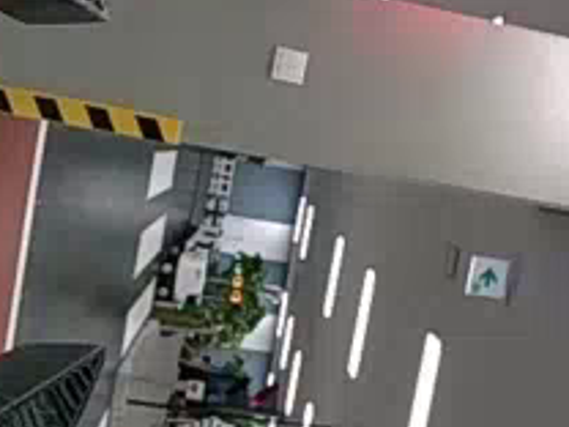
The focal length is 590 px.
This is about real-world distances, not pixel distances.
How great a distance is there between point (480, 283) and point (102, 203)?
2.541 metres

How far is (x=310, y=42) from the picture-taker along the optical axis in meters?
2.171

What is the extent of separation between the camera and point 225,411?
7.142 meters

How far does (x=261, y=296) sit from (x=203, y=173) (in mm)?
1614

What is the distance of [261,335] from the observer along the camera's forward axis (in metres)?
7.285

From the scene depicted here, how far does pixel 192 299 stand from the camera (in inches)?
279.24

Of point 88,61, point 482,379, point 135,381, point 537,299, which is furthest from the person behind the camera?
point 135,381

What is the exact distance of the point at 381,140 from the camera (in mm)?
2229

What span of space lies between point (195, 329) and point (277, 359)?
104.5 cm

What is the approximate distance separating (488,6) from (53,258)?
11.138 ft

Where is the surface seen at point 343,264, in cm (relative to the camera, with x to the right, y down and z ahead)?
(66.4, 56.3, 666.7)

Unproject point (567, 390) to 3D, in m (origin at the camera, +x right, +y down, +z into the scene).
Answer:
(1.296, 0.810, 2.669)

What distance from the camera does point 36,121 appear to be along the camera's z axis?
9.432 ft

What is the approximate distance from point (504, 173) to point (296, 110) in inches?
33.61

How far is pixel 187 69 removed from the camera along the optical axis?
7.064 ft

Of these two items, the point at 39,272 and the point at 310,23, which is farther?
the point at 39,272

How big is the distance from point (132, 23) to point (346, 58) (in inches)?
30.82

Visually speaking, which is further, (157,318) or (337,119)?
(157,318)

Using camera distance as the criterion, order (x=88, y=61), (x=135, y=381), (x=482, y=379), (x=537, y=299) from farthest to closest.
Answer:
1. (x=135, y=381)
2. (x=482, y=379)
3. (x=537, y=299)
4. (x=88, y=61)

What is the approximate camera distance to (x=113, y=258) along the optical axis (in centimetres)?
472.1

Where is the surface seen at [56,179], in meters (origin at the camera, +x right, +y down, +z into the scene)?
(-1.218, -0.187, 3.238)

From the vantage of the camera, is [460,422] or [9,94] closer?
[9,94]

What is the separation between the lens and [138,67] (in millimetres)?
2142
